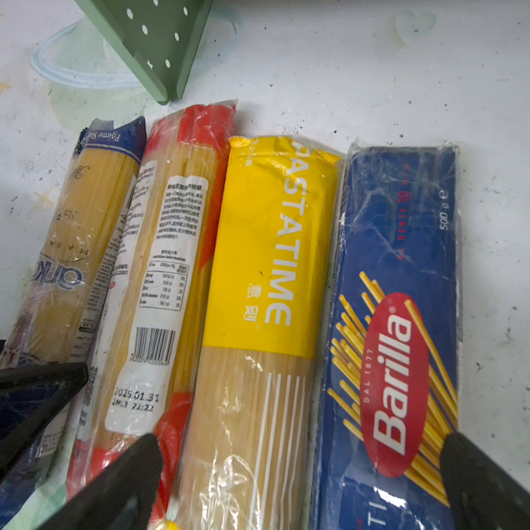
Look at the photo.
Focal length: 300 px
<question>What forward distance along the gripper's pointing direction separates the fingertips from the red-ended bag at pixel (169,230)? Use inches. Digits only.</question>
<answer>5.4</answer>
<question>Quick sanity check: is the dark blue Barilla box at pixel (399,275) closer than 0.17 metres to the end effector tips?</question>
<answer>Yes</answer>
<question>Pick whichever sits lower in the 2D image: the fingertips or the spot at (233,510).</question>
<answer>The spot at (233,510)</answer>
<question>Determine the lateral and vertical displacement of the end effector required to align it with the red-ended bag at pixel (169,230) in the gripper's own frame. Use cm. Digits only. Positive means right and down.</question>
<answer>-8.9, -2.4</answer>
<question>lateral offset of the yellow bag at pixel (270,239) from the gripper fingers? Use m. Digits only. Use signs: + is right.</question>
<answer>-0.017</answer>
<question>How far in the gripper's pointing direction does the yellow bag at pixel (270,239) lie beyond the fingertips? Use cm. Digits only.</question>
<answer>12.2</answer>
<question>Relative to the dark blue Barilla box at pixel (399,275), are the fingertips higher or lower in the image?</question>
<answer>Lower</answer>
